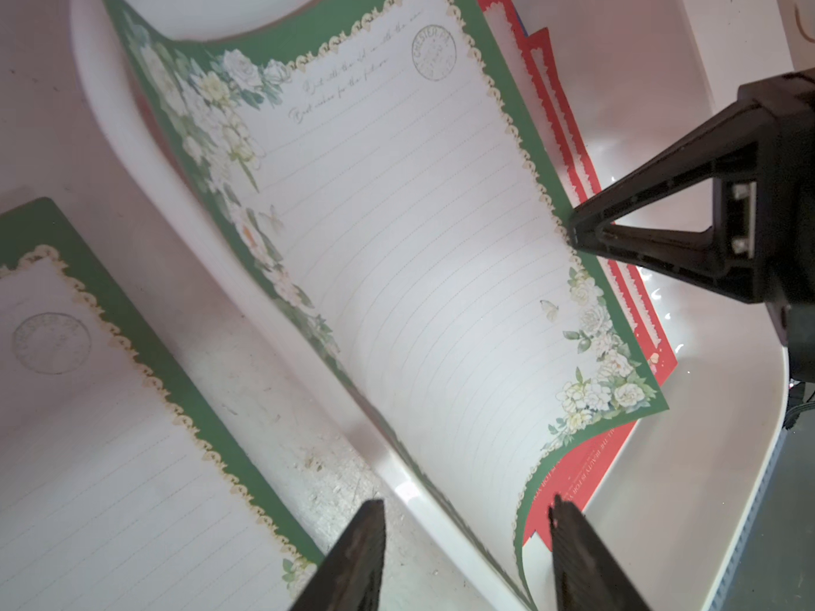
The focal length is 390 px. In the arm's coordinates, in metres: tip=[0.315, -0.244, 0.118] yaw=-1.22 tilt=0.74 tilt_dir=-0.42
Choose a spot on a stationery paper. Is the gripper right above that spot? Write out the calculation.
Stationery paper: pixel (100, 531)
Where the gripper would land: (407, 475)
Offset right in the picture ≈ -0.086 m
Offset up in the picture ≈ -0.023 m
Picture right, in the arm's axes = (cos(yaw), sin(yaw)) = (cos(-1.22), sin(-1.22)) = (0.344, -0.939)
Picture up, in the arm's axes = (-sin(yaw), cos(yaw)) = (0.939, 0.344)
Move = offset right × picture right + offset up × picture up = -0.086 × (0.344, -0.939) + (-0.023) × (0.939, 0.344) = (-0.051, 0.073) m
Target = tip + move = (0.315, -0.244) + (-0.051, 0.073) = (0.264, -0.171) m
Distance to move = √((-0.051)² + 0.073²) = 0.089 m
Lined up (within 0.02 m)? 0.089 ≥ 0.02, so no
